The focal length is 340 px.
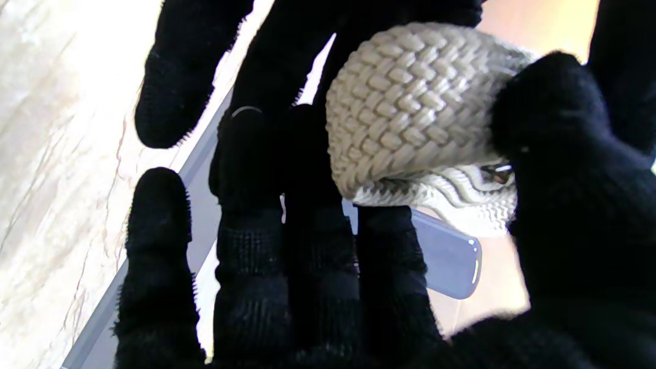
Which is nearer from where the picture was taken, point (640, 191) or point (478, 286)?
point (640, 191)

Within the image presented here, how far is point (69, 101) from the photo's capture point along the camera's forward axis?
198 millimetres

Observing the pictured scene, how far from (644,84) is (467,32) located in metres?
0.041

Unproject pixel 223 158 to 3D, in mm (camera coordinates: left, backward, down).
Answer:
(31, -98, -8)

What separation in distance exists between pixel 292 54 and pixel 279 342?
8.5 centimetres

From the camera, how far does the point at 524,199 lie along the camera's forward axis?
0.064m

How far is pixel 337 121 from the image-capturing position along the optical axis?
8.8cm

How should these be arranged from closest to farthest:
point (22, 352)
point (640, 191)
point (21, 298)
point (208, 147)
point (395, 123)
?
point (640, 191), point (395, 123), point (21, 298), point (22, 352), point (208, 147)

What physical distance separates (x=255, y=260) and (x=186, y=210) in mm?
34

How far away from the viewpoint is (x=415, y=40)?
77 mm

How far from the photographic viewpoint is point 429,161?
75mm

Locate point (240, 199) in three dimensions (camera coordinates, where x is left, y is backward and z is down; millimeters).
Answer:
(26, -99, 4)

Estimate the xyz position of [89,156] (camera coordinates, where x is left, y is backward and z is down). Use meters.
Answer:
(0.178, -0.241, -0.021)

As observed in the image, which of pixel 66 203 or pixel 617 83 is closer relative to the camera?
pixel 617 83

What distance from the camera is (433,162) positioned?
7.5 centimetres

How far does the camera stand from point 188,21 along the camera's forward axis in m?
0.091

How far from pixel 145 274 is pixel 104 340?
13.40 inches

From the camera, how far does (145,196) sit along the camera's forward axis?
110 mm

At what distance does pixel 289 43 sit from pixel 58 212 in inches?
9.21

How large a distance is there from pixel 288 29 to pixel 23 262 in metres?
0.250

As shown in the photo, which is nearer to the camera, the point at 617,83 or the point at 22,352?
the point at 617,83

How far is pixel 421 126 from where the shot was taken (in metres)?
0.074

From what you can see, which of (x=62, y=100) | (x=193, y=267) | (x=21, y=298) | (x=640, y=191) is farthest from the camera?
(x=193, y=267)
